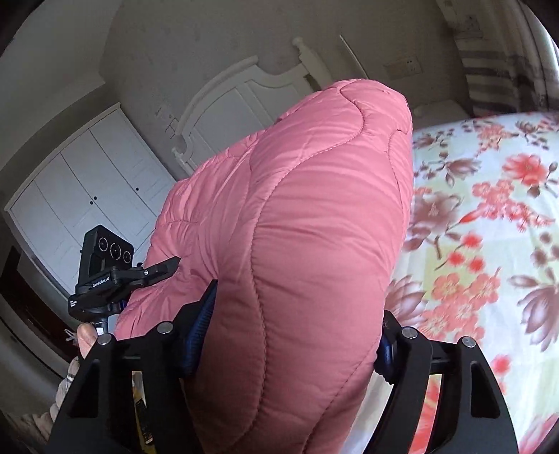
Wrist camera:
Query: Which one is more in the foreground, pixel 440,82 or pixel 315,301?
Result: pixel 315,301
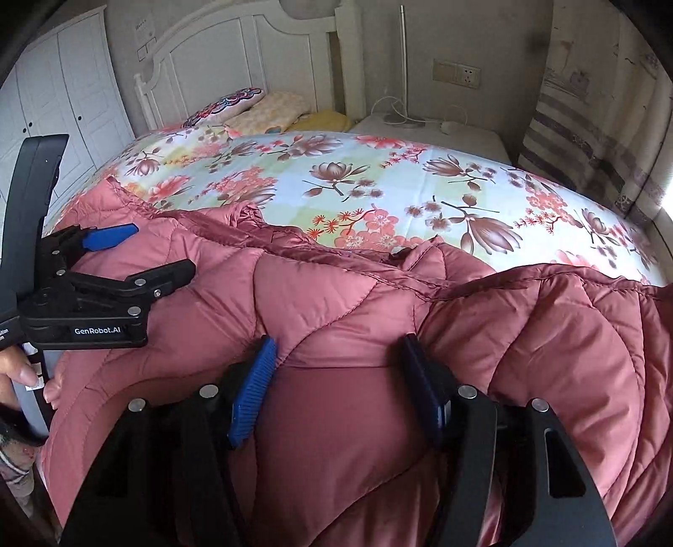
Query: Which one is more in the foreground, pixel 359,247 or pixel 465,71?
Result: pixel 359,247
